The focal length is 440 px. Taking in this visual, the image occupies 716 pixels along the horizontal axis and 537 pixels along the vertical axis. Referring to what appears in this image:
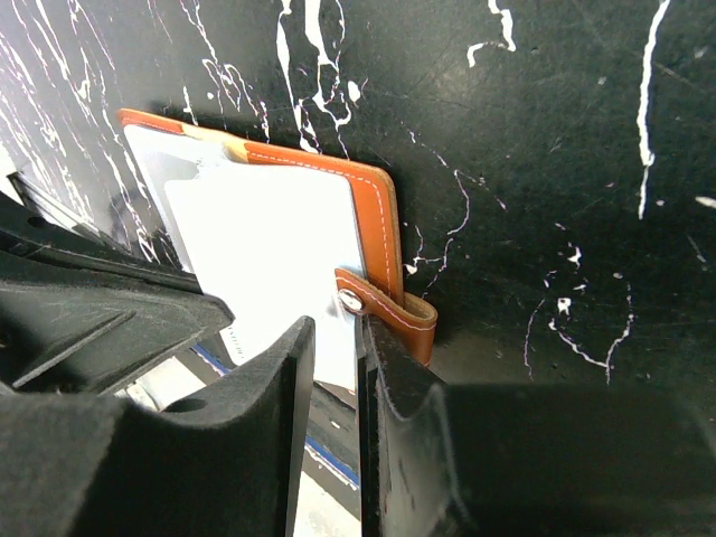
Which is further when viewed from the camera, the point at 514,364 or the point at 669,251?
the point at 514,364

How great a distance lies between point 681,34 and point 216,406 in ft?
0.296

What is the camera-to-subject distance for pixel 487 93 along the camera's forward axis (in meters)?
0.088

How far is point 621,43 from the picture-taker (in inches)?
2.72

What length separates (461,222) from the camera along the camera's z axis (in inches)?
4.28

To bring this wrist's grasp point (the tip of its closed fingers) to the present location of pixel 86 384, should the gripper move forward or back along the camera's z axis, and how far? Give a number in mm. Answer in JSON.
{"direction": "forward", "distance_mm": 33}

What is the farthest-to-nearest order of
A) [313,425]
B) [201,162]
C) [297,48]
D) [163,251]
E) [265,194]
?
[163,251] > [313,425] > [201,162] > [265,194] > [297,48]

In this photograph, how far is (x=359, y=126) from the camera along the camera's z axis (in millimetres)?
116

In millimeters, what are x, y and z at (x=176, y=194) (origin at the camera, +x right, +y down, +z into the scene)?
(-67, -29, 161)

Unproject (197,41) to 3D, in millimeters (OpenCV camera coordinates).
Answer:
(-54, -78, 147)

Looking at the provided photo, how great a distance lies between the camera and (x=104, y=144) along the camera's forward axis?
26.6 centimetres

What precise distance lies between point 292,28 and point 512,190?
72 mm

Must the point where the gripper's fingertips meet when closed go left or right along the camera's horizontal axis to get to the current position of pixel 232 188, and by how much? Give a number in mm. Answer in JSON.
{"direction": "left", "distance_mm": 34}

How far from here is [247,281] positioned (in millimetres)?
165

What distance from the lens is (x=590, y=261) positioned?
0.091 m

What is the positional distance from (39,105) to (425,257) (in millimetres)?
345

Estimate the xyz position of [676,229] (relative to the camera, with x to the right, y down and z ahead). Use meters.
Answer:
(0.056, -0.008, 0.077)

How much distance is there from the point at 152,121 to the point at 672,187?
17.8cm

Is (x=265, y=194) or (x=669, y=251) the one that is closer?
(x=669, y=251)

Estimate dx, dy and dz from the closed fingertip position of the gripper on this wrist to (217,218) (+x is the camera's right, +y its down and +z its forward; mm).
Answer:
(-42, -36, 5)

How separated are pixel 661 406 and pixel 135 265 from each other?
0.582 feet

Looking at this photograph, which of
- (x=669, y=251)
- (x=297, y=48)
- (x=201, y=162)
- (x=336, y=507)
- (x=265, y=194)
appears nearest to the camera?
(x=669, y=251)

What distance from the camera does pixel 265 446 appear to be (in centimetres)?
6.7

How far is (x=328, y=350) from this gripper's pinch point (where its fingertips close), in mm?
24

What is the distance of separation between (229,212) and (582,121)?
11.1 cm

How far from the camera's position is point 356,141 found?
12.0 cm

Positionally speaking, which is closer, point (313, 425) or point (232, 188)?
point (232, 188)
